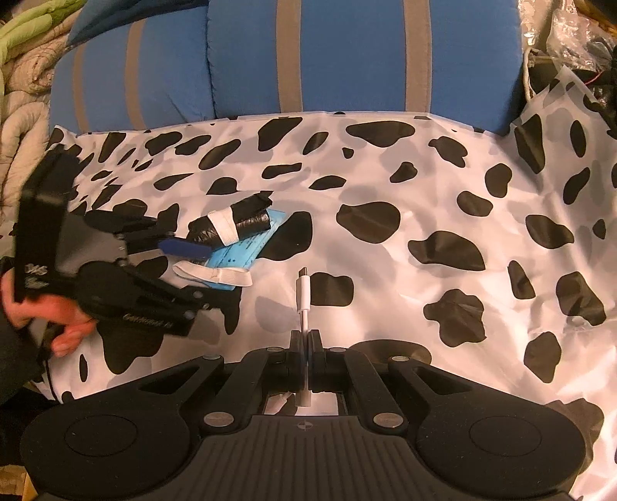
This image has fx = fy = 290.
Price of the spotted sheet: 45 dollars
Not the pixel distance, the real one: how far is the cow-print cloth located at (x=386, y=174) from pixel (x=331, y=174)?

7.9 centimetres

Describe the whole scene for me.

A white sheet with black cow-like spots covers the surface, with blue cushions with tan stripes along the back and a bundled beige cover at the upper left. A black gripper points in from the bottom, with a thin white stick-like item near its tips. At the left, a person's hand holds another black device close to a dark roll and a light blue packet.

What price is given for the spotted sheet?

The spotted sheet is priced at 45 dollars.

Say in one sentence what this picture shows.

A black gripper reaches over a white sheet with black cow-print spots, while a hand at the left holds another black device near a dark roll and a light blue packet.

Judging by depth only, is pixel (x=331, y=174) nearer to the viewer than the point located at (x=216, y=276)? (yes/no)

no

How far from the camera would you say the cow-print cloth located at (x=386, y=174) is?

35.4 centimetres

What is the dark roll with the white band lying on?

A light blue packet and the spotted sheet

